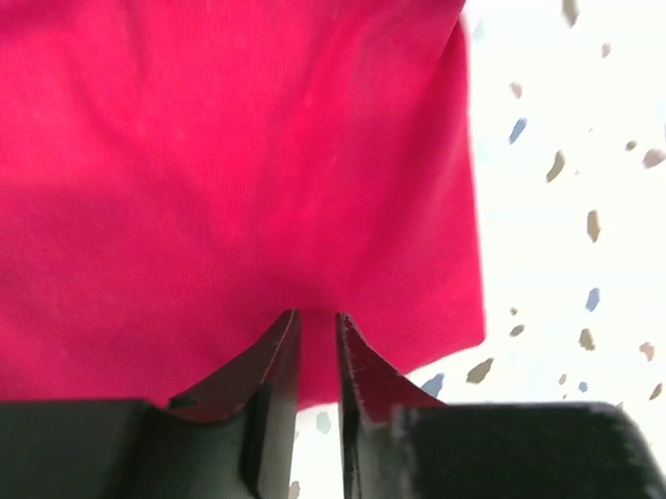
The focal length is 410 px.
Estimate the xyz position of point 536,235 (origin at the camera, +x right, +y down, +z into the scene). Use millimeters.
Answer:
(108, -10, 221)

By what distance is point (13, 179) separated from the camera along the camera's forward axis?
126 mm

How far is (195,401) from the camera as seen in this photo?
71mm

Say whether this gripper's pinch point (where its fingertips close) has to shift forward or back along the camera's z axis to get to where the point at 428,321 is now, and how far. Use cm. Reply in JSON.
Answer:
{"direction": "forward", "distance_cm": 4.6}

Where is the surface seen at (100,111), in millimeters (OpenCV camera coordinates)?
(-78, -46, 131)

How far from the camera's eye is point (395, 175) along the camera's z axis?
0.568 feet

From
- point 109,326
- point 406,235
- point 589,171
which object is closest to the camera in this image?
point 109,326

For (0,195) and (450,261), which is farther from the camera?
(450,261)

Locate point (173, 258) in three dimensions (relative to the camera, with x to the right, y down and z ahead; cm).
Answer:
(-6.1, 0.2, 14.8)

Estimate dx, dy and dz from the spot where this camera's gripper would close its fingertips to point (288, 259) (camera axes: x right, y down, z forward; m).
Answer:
(-0.013, -0.022, 0.017)

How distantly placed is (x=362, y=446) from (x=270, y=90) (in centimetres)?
13.6

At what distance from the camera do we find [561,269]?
23.2 centimetres

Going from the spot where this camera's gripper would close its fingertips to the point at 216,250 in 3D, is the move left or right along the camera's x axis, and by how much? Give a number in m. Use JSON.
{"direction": "left", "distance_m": 0.038}

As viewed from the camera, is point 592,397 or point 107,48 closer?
point 107,48

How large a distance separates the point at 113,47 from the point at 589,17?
9.01 inches

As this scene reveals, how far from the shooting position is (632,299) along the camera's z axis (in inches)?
10.22

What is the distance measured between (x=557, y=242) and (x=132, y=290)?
8.46 inches

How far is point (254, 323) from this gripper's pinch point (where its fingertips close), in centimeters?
3.2

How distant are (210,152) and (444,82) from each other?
10.1 cm

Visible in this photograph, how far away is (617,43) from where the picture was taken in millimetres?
222

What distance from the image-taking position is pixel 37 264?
13.3 cm

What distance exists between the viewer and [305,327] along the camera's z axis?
0.17 metres

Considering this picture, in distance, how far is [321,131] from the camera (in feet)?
0.53

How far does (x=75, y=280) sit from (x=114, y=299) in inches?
0.56

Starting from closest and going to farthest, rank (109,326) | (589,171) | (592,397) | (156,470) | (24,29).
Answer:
1. (156,470)
2. (24,29)
3. (109,326)
4. (589,171)
5. (592,397)

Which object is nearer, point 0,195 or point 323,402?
point 0,195

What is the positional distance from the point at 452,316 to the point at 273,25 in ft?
0.49
